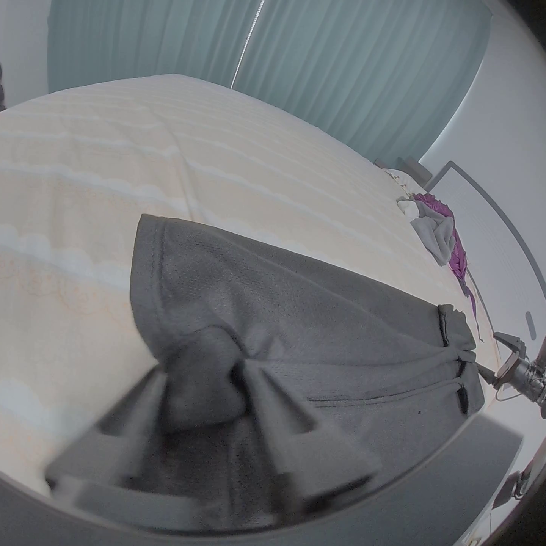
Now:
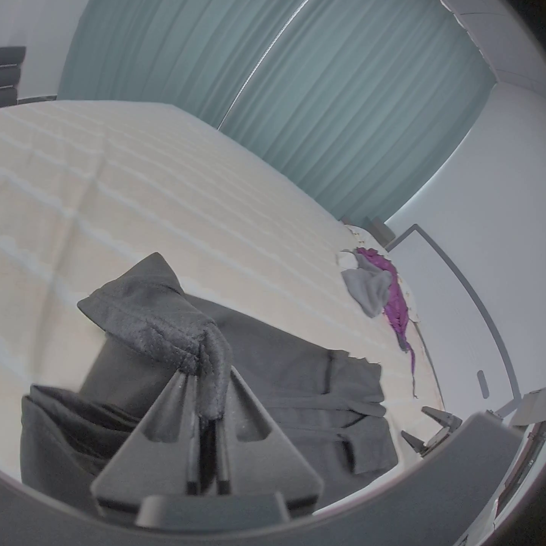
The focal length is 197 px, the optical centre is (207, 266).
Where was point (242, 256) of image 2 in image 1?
[354, 223]
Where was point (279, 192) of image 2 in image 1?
[326, 145]
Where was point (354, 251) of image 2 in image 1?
[412, 198]
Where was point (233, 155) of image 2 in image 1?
[267, 113]
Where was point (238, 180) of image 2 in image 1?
[293, 138]
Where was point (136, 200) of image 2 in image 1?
[240, 175]
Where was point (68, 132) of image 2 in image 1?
[103, 112]
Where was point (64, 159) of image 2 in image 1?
[123, 139]
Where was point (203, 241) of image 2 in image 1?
[323, 213]
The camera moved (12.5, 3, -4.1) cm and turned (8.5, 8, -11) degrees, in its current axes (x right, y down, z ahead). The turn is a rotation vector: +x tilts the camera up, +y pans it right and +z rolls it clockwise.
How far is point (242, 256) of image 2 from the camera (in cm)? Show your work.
In image 1: (354, 223)
Lens distortion: too large to triangulate
Depth by eye ~ 31.3 cm
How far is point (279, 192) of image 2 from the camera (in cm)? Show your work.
In image 1: (326, 145)
Lens distortion: too large to triangulate
Depth by eye ~ 74.3 cm
